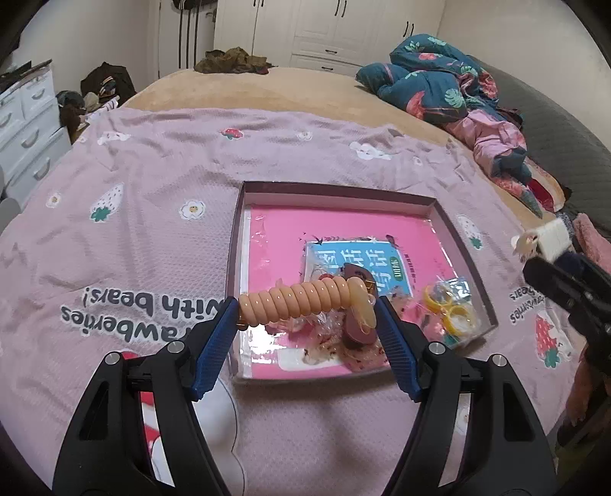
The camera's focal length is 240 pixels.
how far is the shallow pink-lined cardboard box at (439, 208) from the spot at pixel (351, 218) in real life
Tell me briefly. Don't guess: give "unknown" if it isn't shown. The distance is about 15.5 cm.
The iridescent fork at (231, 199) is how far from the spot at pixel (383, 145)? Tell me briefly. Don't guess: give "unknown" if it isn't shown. unknown
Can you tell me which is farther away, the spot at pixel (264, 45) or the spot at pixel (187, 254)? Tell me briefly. The spot at pixel (264, 45), it's more distant.
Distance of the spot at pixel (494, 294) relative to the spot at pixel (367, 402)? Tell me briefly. Straight line: 27.1 cm.
